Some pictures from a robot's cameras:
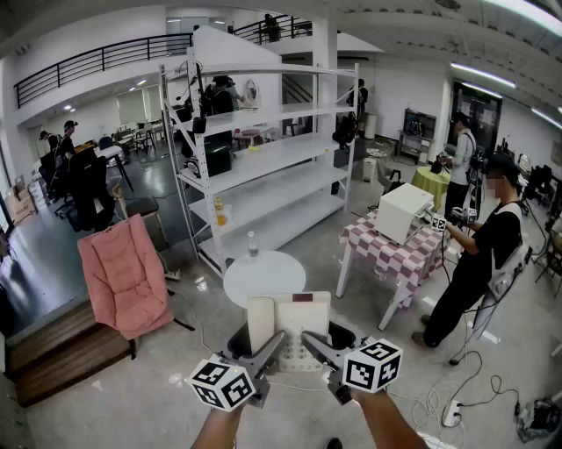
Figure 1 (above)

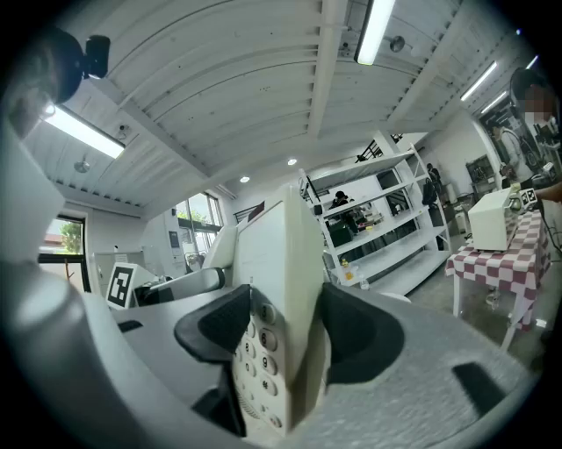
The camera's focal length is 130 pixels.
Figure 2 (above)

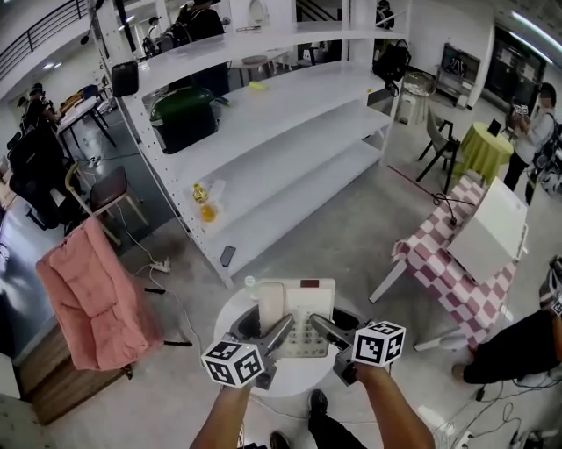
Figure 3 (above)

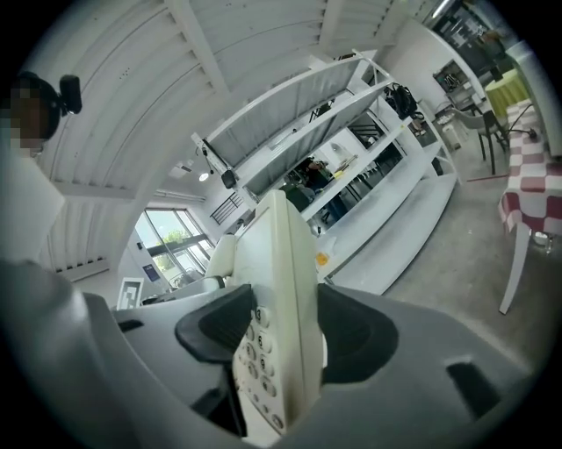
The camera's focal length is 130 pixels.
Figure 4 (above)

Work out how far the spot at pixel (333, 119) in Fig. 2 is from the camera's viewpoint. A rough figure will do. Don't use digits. one hundred eighty-eight centimetres
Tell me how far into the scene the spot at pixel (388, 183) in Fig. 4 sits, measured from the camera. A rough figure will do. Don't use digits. one hundred sixteen centimetres
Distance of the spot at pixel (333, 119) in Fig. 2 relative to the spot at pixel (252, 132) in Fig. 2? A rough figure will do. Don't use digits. one hundred forty-two centimetres
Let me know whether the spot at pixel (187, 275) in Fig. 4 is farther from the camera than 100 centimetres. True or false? true
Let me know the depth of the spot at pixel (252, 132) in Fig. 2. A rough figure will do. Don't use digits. one hundred seventy-three centimetres
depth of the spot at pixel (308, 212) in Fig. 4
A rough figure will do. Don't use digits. eighty centimetres
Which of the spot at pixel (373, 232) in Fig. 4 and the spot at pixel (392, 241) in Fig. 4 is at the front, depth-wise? the spot at pixel (373, 232) in Fig. 4
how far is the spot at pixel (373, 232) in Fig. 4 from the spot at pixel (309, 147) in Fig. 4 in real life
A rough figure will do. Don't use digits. one hundred two centimetres
